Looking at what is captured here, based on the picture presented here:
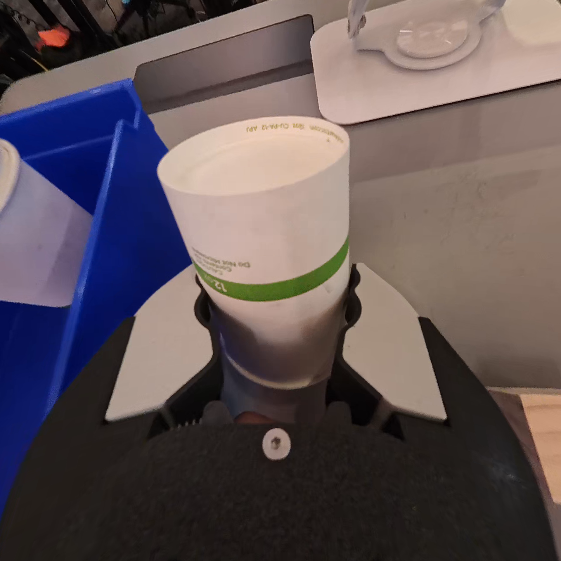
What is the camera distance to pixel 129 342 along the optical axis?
0.252 feet

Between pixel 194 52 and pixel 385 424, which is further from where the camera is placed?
pixel 194 52

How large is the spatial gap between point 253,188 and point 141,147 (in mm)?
120

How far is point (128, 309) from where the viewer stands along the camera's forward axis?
11.5cm

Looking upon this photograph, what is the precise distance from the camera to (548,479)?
0.307 feet

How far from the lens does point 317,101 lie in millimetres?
246

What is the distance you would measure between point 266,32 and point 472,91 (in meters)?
0.266

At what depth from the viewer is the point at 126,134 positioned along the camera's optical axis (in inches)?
4.95

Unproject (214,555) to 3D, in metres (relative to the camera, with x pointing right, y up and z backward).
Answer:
(-0.010, -0.042, -0.036)

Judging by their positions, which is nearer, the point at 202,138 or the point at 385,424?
the point at 385,424

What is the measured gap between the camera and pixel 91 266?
97 mm

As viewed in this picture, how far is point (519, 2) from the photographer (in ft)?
0.751

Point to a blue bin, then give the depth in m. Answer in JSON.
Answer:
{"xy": [100, 212], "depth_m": 0.105}

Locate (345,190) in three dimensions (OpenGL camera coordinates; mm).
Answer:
(22, 30, -79)

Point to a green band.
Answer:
(269, 292)

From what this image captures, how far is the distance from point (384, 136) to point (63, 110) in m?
0.243

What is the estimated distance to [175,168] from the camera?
0.079m

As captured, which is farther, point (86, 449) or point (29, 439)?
point (29, 439)

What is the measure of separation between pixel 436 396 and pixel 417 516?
3.0 cm
